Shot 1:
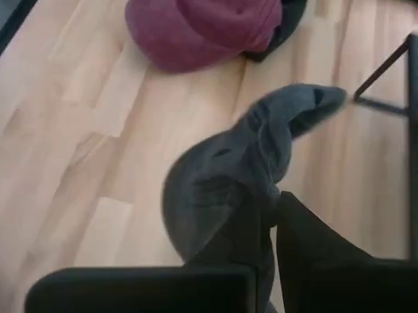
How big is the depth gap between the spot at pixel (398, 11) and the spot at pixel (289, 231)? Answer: It's 43.3 cm farther away.
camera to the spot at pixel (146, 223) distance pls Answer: Maybe 35.4 cm.
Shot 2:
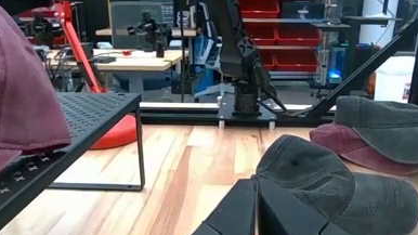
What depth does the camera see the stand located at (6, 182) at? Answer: Estimated at 23.3 cm.
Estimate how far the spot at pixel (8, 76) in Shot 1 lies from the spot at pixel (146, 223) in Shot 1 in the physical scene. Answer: Somewhere around 27.8 cm.
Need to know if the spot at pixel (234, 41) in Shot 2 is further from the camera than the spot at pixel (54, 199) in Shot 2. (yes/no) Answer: Yes.
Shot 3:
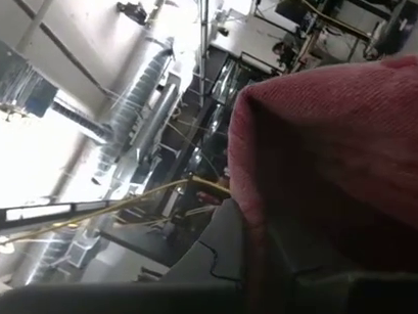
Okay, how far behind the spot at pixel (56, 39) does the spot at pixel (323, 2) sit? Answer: Around 95.5 cm, I think.
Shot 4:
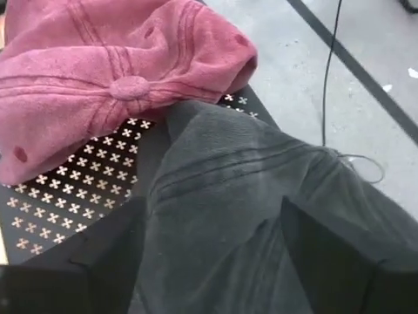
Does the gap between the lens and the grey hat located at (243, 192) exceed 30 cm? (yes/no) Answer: No.
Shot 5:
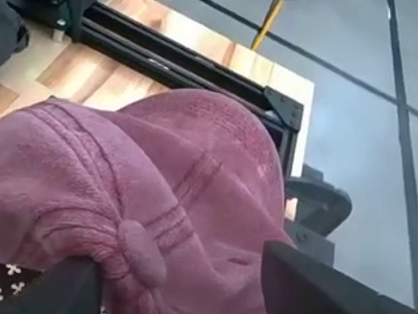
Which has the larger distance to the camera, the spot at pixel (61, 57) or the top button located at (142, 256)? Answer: The spot at pixel (61, 57), it's more distant.
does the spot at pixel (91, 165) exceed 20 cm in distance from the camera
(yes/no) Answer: No.
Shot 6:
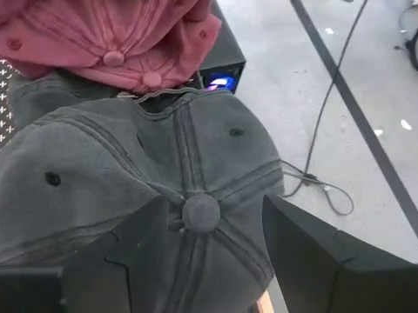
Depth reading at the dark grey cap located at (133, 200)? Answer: The depth is 13.2 cm.
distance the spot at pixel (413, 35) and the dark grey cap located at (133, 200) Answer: Just about 222.1 cm.
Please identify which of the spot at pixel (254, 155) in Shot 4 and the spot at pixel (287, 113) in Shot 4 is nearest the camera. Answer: The spot at pixel (254, 155) in Shot 4 is the nearer one.
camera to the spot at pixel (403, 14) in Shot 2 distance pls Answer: It's roughly 414.2 cm from the lens.
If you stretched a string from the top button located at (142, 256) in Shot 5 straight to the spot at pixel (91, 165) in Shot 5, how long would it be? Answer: 3.3 cm or so.
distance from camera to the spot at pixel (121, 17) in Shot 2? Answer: Around 269.9 cm.
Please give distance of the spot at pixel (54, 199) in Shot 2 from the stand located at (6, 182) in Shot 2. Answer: It comes to 26.4 cm.
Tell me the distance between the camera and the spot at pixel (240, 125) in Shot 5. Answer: I'd estimate 26.7 cm.
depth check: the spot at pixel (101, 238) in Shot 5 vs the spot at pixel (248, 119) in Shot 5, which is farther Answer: The spot at pixel (248, 119) in Shot 5 lies farther out.
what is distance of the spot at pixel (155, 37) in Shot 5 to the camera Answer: It's about 58.3 cm away.
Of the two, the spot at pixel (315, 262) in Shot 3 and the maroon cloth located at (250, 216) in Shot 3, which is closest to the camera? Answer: Should be the spot at pixel (315, 262) in Shot 3.
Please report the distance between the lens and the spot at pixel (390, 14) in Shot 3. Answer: Close to 385.6 cm.
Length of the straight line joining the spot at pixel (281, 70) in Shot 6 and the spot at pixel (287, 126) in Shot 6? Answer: About 36.4 cm apart.
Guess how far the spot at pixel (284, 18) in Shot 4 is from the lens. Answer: 161.3 cm.
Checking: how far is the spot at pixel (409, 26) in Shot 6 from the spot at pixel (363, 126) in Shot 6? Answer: About 89.8 cm apart.
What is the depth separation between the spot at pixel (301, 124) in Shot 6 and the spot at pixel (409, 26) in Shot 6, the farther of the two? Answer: 39.6 cm more distance.
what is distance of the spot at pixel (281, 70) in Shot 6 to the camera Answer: It's 161.4 cm away.
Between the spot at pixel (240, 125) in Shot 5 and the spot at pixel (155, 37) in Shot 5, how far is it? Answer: The distance is about 35.8 cm.
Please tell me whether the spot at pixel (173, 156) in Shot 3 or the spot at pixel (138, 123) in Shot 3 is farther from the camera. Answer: It would be the spot at pixel (173, 156) in Shot 3.
